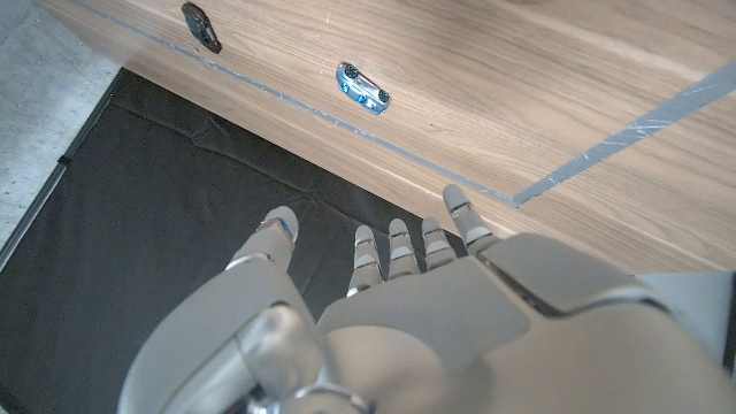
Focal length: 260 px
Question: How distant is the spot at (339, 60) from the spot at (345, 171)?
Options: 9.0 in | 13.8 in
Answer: 13.8 in

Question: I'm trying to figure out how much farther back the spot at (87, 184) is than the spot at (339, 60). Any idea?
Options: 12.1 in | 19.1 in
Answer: 19.1 in

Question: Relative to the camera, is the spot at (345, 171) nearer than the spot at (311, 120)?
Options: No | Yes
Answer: No

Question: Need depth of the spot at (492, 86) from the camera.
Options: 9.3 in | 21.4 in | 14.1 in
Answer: 9.3 in

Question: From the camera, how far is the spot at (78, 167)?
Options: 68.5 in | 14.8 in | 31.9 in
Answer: 31.9 in

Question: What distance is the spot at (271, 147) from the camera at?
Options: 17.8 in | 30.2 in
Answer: 30.2 in

